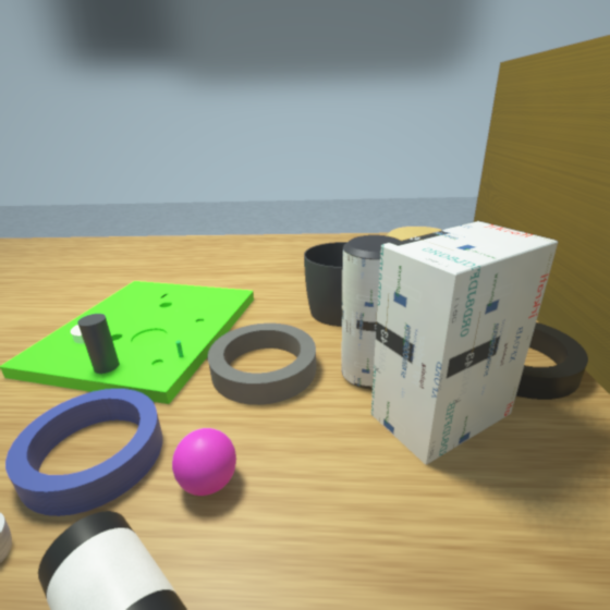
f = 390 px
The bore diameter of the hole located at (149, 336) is 3.8 cm.
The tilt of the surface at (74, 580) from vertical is 65 degrees.
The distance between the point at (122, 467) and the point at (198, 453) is 6.0 cm.
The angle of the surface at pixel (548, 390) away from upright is 0 degrees.
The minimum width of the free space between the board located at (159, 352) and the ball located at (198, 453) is 7.8 cm.
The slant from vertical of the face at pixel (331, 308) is 7 degrees.
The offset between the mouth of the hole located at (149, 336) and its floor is 0.3 cm.
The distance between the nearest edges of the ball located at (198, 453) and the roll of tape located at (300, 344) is 6.1 cm.
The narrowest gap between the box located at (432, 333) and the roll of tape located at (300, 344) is 6.6 cm.
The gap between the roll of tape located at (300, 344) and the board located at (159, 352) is 1.5 cm.
